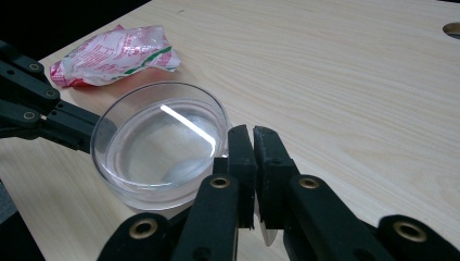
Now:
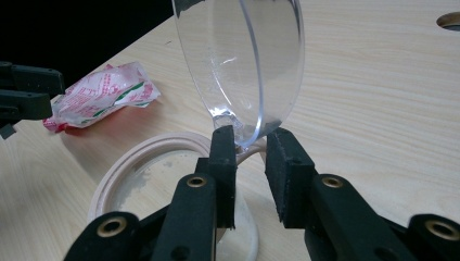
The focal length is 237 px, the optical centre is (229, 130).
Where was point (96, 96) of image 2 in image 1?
[114, 55]
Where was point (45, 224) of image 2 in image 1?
[64, 175]
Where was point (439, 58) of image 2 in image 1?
[444, 61]
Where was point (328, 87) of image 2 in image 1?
[344, 75]
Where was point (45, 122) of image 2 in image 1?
[52, 75]
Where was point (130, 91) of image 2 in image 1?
[159, 54]
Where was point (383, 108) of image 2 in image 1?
[394, 99]
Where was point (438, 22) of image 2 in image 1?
[444, 29]
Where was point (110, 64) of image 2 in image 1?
[120, 25]
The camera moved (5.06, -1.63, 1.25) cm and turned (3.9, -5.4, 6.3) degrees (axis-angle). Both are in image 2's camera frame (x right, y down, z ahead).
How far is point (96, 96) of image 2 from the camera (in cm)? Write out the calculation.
In image 1: (114, 55)
Lens distortion: small
With the camera's turn undone = (114, 55) rotated by (-3.9, 5.4, -6.3) degrees = (136, 86)
Shift in x = 136 − 96 = 40 px
Pixels from centre = 136 − 229 = -93 px
Depth = (focal length × move right − pixels from centre × move ahead) / shift = (237 × 5.06 − (-93) × 1.25) / 40 = (1199.22 − (-116.25)) / 40 = 1315.47 / 40 = 32.9 cm
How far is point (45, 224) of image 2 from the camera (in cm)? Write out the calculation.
In image 1: (64, 175)
Lens distortion: small
With the camera's turn undone = (64, 175) rotated by (-3.9, 5.4, -6.3) degrees = (99, 205)
Shift in x = 99 − 45 = 54 px
Pixels from centre = 99 − 229 = -130 px
Depth = (focal length × move right − pixels from centre × move ahead) / shift = (237 × 5.06 − (-130) × 1.25) / 54 = (1199.22 − (-162.5)) / 54 = 1361.72 / 54 = 25.2 cm
